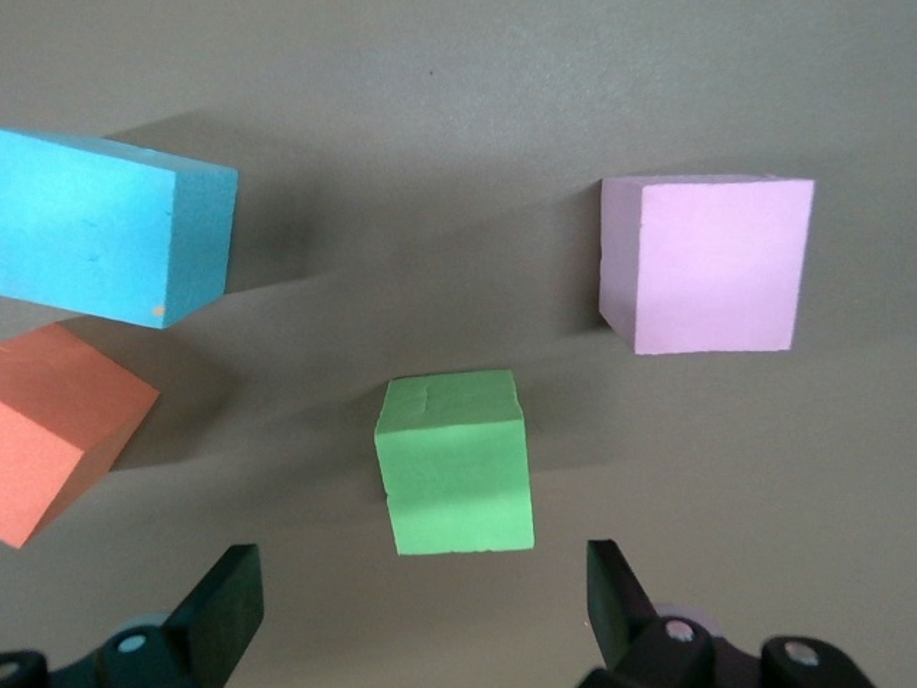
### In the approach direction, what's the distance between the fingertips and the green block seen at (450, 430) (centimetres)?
about 5.7 cm

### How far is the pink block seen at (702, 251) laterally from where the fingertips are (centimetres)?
right by 9.6 cm

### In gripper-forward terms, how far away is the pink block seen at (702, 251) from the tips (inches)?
about 1.6 in

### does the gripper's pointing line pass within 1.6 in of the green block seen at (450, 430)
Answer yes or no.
yes

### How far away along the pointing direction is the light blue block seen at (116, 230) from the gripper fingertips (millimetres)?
about 42 mm

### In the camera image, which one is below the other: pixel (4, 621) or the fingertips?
pixel (4, 621)

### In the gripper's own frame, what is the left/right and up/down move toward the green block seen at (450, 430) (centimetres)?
right by 0.7 cm, up by 2.0 cm

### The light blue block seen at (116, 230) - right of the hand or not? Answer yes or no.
no

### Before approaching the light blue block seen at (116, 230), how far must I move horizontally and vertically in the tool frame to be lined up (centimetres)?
left by 11.0 cm, up by 9.7 cm

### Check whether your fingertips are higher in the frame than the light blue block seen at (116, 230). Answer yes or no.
no

